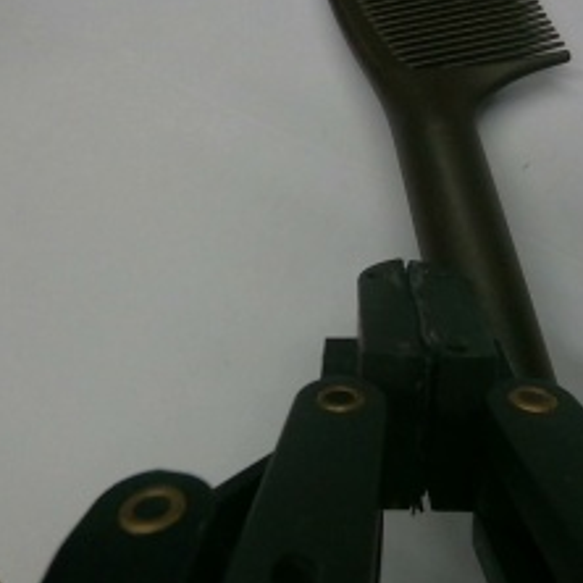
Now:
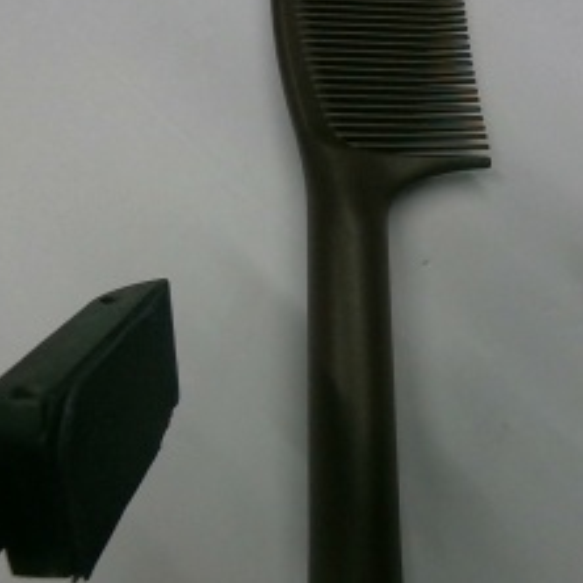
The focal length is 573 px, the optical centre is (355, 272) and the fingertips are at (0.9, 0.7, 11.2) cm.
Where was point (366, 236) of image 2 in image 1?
[454, 134]
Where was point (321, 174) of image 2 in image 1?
[399, 94]
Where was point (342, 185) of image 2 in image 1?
[422, 96]
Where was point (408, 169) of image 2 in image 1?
[485, 76]
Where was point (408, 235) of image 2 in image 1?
[502, 144]
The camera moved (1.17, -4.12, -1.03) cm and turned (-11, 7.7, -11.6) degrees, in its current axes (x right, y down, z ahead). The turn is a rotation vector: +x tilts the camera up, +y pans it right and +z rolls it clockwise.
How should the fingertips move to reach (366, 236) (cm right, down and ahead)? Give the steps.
Match in image 1: (454, 134)
Lens distortion: small
With the camera's turn undone = (454, 134) rotated by (11, -7.7, 11.6) degrees = (418, 31)
Parallax in y = 31 - 236 = -205 px
Pixels from centre = 31 - 272 = -241 px
Depth = (focal length * move down - pixels from centre * move ahead) / parallax = (573 * (-4.12) - (-241) * (-1.03)) / (-205) = (-2360.76 - 248.23) / (-205) = -2608.99 / (-205) = 12.7 cm
Right of the camera = (x - centre x) * depth / focal length = (366 - 355) * 12.7 / 573 = 0.2 cm
Down from the camera = (y - centre y) * depth / focal length = (236 - 272) * 12.7 / 573 = -0.8 cm
From the fingertips = (right, down, depth) - fingertips = (0.2, -0.8, 12.7) - (0.9, 0.7, 11.2) = (-0.7, -1.5, 1.5) cm
Is that point where the fingertips would close? no
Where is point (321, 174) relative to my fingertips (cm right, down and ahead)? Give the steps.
Match in image 1: (399, 94)
Lens distortion: small
With the camera's turn undone = (399, 94) rotated by (11, -7.7, 11.6) degrees = (372, -28)
Parallax in y = -28 - 174 = -202 px
Pixels from centre = -28 - 272 = -300 px
Depth = (focal length * move down - pixels from centre * move ahead) / parallax = (573 * (-4.12) - (-300) * (-1.03)) / (-202) = (-2360.76 - 309) / (-202) = -2669.76 / (-202) = 13.2 cm
Right of the camera = (x - centre x) * depth / focal length = (321 - 355) * 13.2 / 573 = -0.8 cm
Down from the camera = (y - centre y) * depth / focal length = (174 - 272) * 13.2 / 573 = -2.3 cm
From the fingertips = (right, down, depth) - fingertips = (-0.8, -2.3, 13.2) - (0.9, 0.7, 11.2) = (-1.7, -3.0, 2.0) cm
Is that point where the fingertips would close? no
